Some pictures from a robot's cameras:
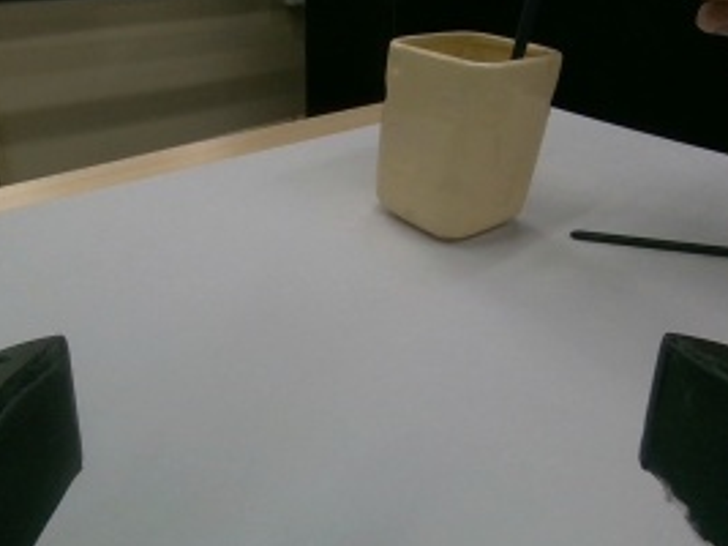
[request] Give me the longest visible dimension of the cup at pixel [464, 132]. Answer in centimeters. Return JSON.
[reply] {"value_cm": 13.8}
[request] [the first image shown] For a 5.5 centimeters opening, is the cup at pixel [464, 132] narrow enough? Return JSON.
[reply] {"value": false}
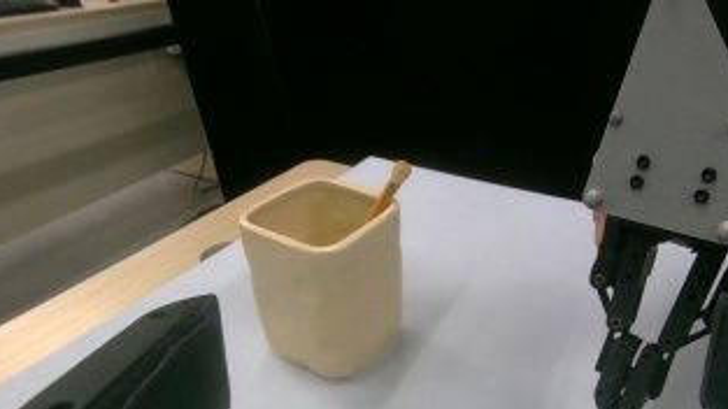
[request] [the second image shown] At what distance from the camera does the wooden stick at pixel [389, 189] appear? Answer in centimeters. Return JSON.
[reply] {"value_cm": 32.3}
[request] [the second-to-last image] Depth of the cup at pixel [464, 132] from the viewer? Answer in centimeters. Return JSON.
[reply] {"value_cm": 33.7}
